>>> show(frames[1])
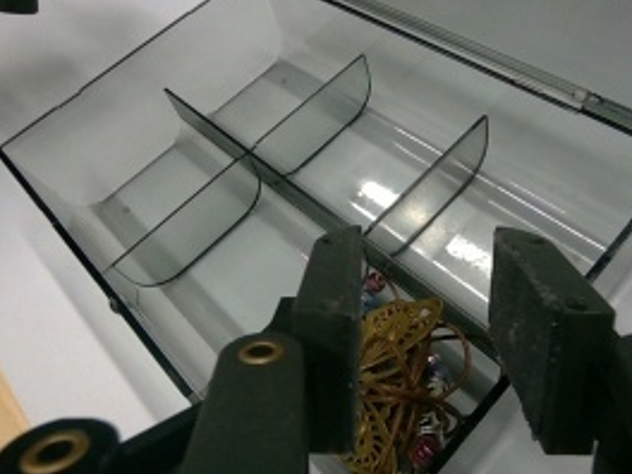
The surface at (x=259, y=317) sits 7.1 in from the camera.
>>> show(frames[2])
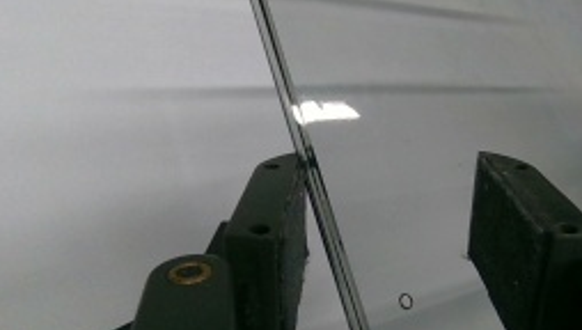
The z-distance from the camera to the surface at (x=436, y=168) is 6.8 in.
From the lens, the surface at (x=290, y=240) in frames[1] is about 7.6 in away.
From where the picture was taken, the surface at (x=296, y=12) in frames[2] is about 7.2 in away.
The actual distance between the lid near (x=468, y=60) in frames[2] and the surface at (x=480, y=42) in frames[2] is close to 0.8 in.
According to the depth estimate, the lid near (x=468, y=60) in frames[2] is 8.4 in from the camera.
